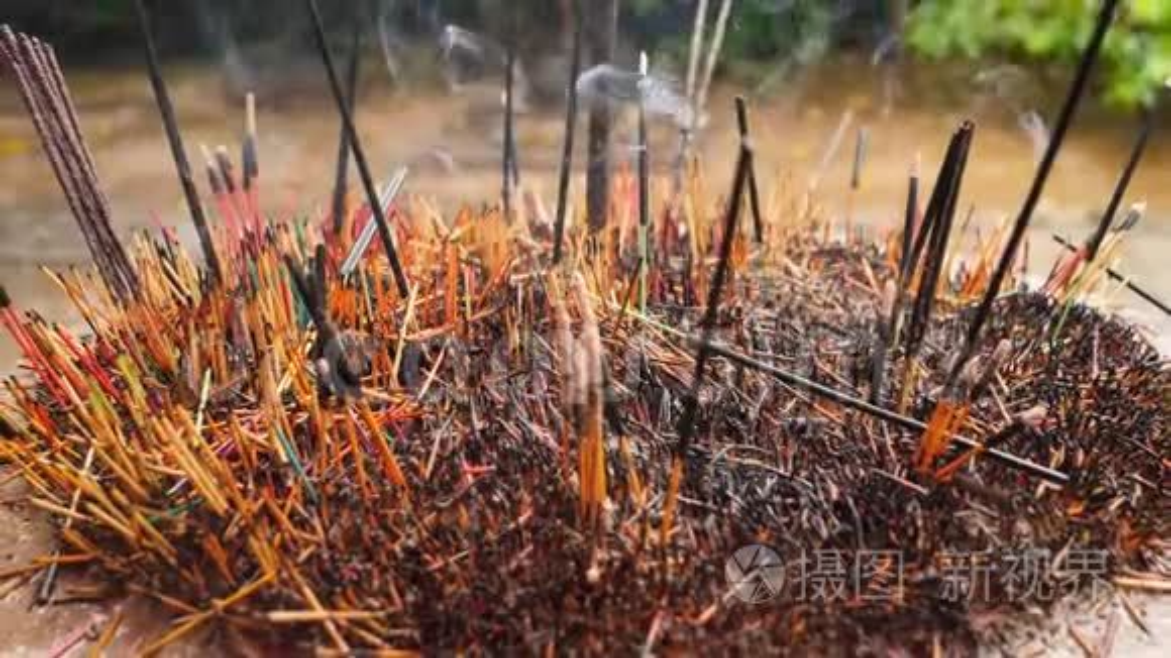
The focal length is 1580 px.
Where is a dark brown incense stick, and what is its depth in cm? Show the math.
Location: (877, 412)
Edge pixels: (703, 344), (1067, 481)
Size in pixels = √((1067 - 703)² + (481 - 344)²) = 389 px
Real size ≈ 20.0 cm
Depth = focal length × real size / size in pixels = 1580 × 20.0 / 389 = 81.2 cm
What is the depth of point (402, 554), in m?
0.797
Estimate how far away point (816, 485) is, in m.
0.833
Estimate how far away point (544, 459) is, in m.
0.851
